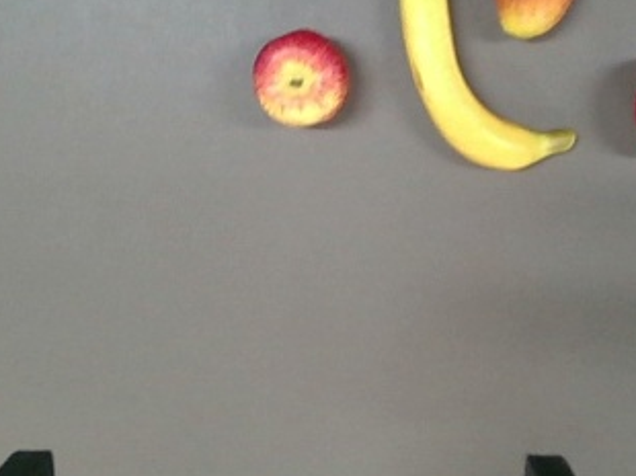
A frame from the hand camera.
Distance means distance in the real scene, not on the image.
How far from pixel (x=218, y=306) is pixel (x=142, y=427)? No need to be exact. 13 cm
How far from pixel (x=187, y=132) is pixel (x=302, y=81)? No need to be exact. 13 cm
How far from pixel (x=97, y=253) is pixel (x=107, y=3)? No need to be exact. 21 cm
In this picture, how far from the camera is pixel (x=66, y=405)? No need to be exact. 73 cm
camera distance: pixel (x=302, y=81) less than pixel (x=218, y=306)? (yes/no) Yes
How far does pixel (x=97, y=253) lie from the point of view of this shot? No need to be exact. 69 cm
